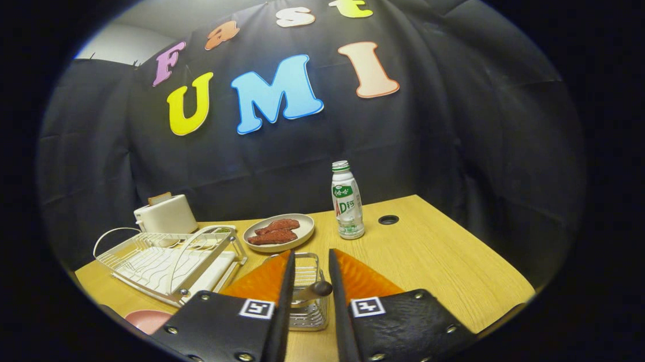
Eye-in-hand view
Query: What distance separates the cream toaster located at (167, 215) from the dish rack located at (170, 263) in centimeters?
Result: 22.1
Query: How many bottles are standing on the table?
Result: One bottle
Query: Let me check the distance from the point located at (279, 232) to the spot at (272, 50). (Unit: centimeters)
Result: 80.4
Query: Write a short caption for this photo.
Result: A robot gripper faces a tabletop kitchen scene in front of a black curtain.
Query: What distance separates the table located at (447, 257) from the spot at (383, 105) in centimeters?
Result: 57.3
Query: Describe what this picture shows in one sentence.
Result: A gripper with orange fingertips reaches over a wooden table holding a wire rack, a plate of reddish-brown food and a white and green bottle, with colorful letters on a black curtain behind.
